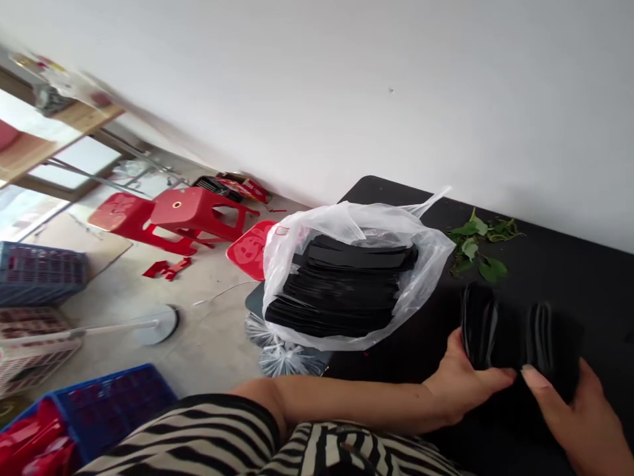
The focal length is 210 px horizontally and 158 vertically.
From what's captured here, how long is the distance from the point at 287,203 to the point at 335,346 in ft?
4.65

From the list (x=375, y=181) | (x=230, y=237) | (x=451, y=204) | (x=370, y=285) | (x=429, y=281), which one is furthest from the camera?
(x=230, y=237)

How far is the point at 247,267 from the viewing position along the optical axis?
0.95m

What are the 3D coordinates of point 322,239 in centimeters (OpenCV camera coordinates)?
(1.7, 0.4, 56.7)

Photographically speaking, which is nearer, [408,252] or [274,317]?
[274,317]

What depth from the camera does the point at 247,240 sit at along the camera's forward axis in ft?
3.30

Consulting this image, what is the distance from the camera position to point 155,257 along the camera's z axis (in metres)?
1.78

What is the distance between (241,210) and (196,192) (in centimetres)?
32.1

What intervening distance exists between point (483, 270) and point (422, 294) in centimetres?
17.2

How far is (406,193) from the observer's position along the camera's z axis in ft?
1.88

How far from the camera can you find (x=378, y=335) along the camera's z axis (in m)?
0.40

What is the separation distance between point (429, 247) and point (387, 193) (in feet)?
0.85

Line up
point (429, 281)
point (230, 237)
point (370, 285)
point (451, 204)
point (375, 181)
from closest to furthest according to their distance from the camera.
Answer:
1. point (429, 281)
2. point (370, 285)
3. point (451, 204)
4. point (375, 181)
5. point (230, 237)

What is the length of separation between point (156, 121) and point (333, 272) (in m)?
1.58

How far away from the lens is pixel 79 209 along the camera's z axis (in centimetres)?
230.9

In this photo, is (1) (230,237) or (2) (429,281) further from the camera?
(1) (230,237)

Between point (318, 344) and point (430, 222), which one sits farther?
point (430, 222)

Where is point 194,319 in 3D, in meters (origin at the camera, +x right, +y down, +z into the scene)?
(-0.785, 0.703, 1.467)

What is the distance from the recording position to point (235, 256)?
95.2 centimetres

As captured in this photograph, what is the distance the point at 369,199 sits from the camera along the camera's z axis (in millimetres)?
594

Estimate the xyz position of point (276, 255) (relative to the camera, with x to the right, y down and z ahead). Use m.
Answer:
(-0.084, 0.050, 0.460)

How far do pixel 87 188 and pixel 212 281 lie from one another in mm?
1699

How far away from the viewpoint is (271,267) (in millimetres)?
467
